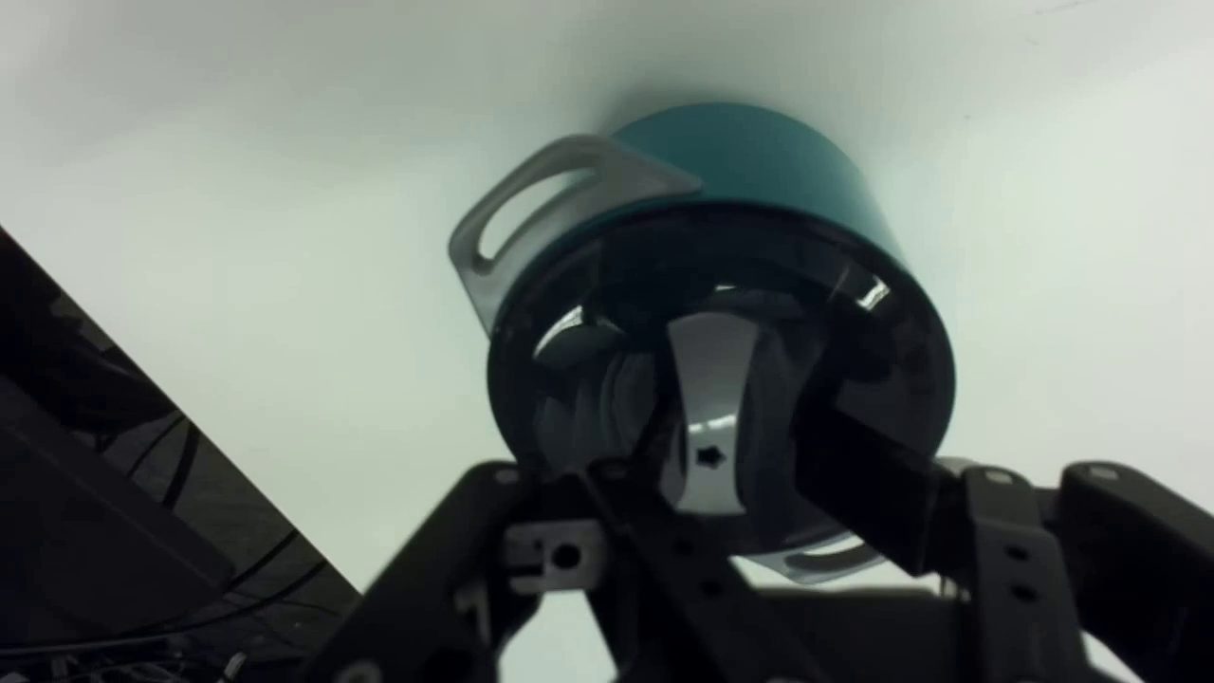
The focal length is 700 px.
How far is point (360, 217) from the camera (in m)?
0.257
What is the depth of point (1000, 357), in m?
0.257
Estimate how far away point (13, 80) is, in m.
0.241
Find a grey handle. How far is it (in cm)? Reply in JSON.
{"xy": [630, 178], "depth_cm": 14.6}
